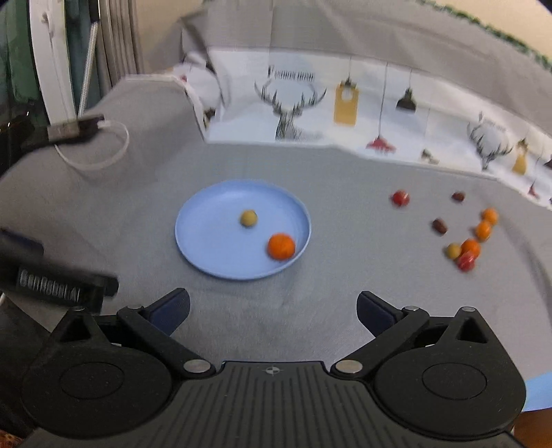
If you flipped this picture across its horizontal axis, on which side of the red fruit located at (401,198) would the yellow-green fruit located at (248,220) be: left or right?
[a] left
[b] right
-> a
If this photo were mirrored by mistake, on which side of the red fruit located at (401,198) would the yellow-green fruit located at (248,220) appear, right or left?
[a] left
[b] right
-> b
